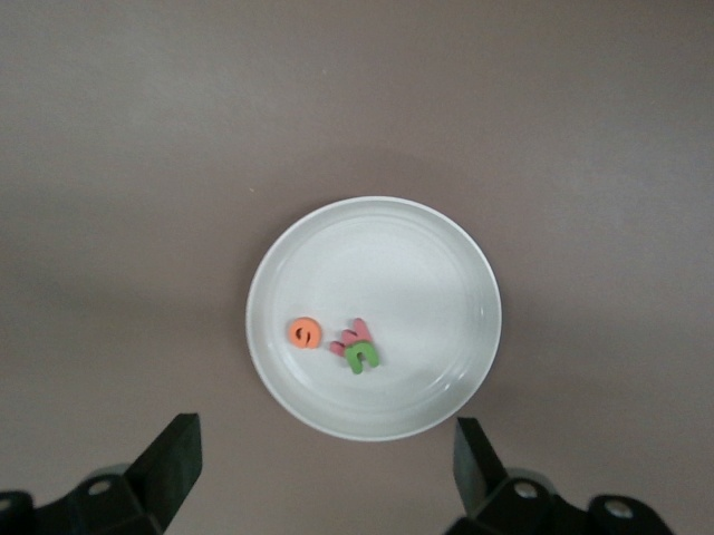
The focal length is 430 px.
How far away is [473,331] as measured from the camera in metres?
0.35

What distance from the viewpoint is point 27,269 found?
35.2 cm

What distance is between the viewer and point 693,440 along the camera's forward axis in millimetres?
383

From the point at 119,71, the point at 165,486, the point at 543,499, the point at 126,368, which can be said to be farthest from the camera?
the point at 126,368

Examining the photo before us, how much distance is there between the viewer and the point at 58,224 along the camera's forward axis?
34.5cm

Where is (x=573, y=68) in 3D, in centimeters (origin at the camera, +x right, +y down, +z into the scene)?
(16.3, -15.3, 32.6)

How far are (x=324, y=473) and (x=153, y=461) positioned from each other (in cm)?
30.1

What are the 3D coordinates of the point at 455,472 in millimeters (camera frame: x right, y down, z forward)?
(32, 69, 145)

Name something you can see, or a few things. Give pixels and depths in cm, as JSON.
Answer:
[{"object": "cream-beige plate", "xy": [434, 256], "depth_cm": 34.2}]

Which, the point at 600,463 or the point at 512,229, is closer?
the point at 512,229

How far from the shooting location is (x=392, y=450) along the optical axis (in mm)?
383

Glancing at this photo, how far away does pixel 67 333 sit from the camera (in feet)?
1.19

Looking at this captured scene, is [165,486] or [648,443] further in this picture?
[648,443]

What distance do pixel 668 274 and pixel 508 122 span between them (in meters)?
0.19

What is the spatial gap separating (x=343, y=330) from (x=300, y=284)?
0.05m

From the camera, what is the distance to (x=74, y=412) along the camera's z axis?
0.38m

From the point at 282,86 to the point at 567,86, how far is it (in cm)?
21.7

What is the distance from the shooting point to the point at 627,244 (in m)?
0.35
